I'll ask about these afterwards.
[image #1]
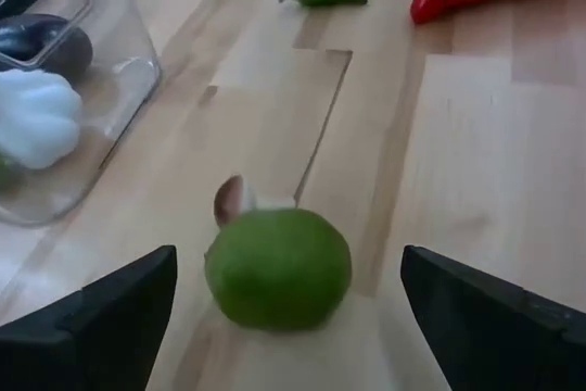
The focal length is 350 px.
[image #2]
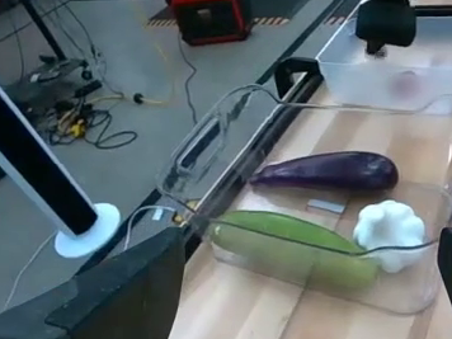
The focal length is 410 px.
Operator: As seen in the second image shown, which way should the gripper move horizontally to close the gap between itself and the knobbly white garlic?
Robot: Right
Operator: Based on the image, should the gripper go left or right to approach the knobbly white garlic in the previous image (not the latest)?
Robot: Left
